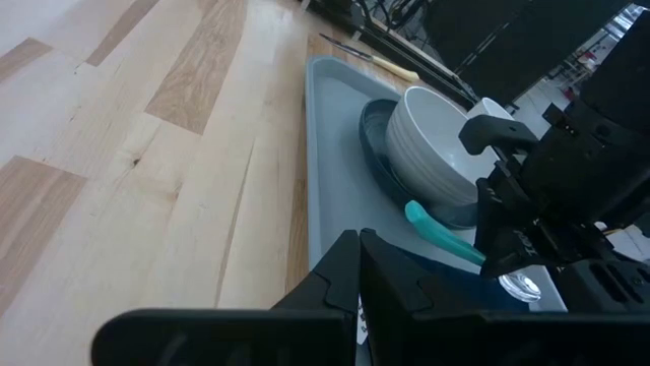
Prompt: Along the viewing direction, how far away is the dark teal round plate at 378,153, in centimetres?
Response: 37.5 cm or so.

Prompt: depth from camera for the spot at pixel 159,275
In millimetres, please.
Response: 191 mm or so.

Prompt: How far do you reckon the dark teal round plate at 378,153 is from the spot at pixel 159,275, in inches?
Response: The distance is about 10.1 in.

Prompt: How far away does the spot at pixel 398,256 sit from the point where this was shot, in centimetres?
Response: It's roughly 8.3 cm from the lens.

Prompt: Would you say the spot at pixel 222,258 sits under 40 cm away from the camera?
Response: yes

